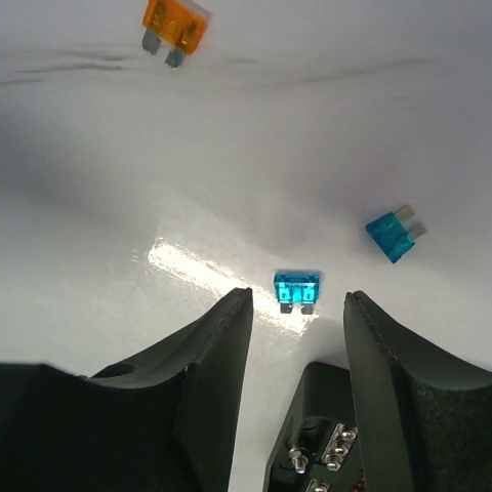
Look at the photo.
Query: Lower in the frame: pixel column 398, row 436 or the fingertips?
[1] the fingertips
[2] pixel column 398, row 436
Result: 2
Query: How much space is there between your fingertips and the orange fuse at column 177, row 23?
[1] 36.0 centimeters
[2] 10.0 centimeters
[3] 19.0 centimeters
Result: 2
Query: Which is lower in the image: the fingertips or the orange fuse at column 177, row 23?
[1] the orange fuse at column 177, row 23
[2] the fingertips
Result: 2
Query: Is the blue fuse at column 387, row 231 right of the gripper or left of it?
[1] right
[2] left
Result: 1
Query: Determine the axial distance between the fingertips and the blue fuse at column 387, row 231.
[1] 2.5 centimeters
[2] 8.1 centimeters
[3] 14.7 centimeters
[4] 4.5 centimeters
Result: 1
